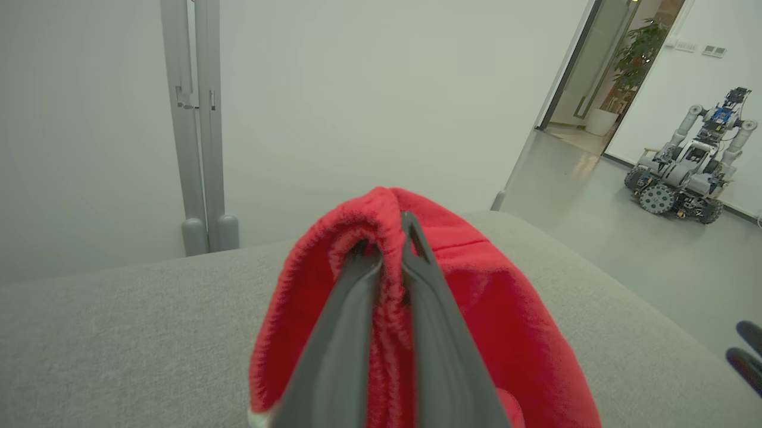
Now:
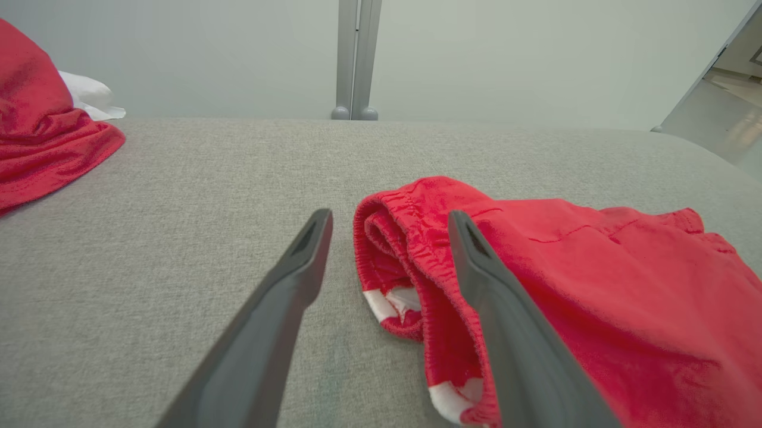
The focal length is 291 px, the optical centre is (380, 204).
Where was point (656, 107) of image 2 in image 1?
[493, 178]
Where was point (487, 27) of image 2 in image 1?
[332, 136]
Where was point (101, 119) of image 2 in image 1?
out of view
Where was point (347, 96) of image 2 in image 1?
[200, 207]
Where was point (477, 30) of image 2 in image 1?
[324, 139]
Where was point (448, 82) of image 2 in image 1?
[307, 183]
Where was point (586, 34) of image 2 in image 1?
[421, 134]
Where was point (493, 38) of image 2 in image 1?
[340, 144]
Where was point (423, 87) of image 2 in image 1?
[282, 190]
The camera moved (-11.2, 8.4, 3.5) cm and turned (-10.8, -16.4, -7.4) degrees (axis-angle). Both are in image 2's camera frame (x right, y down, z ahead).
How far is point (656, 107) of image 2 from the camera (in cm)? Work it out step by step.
Match in image 1: (493, 178)
Lens distortion: too large to triangulate
Depth ≈ 81.9 cm
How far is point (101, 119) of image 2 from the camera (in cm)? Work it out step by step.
Match in image 1: out of view, so can't triangulate
Depth ≈ 30.4 cm
